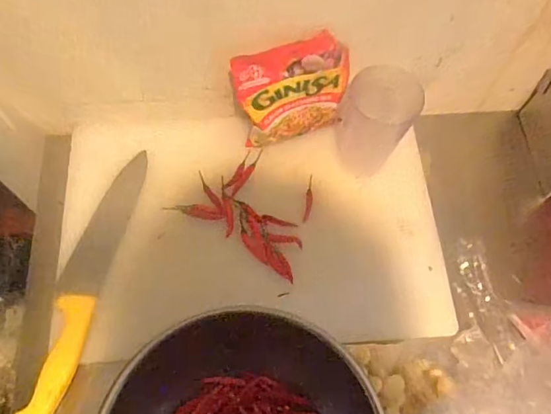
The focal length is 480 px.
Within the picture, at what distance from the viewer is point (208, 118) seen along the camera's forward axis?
620 mm

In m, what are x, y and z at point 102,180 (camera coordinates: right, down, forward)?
(-0.217, -0.034, 0.605)

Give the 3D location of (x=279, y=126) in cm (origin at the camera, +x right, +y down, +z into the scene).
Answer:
(0.5, -9.9, 59.5)

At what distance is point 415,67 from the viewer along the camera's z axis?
1.963 ft

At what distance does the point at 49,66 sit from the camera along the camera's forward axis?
0.543 meters

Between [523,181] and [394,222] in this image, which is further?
[523,181]

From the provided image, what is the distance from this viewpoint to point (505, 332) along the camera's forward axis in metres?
0.543

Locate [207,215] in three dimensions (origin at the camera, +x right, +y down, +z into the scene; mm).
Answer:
(-82, 11, 584)

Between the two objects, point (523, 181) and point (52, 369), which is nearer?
point (52, 369)

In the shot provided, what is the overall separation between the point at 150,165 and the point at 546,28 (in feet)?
1.661

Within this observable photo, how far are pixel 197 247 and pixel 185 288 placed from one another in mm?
50

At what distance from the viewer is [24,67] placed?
0.540m

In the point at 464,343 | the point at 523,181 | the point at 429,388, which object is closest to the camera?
the point at 429,388

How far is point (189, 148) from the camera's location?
62.4 cm

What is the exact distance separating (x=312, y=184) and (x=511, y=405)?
1.050ft

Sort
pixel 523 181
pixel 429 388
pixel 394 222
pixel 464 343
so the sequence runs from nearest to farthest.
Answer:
pixel 429 388
pixel 464 343
pixel 394 222
pixel 523 181

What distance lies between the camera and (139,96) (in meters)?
0.592

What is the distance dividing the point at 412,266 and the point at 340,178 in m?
0.139

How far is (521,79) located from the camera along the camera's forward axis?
2.043 ft

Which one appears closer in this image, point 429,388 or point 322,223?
point 429,388

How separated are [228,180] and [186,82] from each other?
0.131 meters

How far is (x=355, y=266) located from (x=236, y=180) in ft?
0.599

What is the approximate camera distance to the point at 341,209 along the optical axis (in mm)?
605
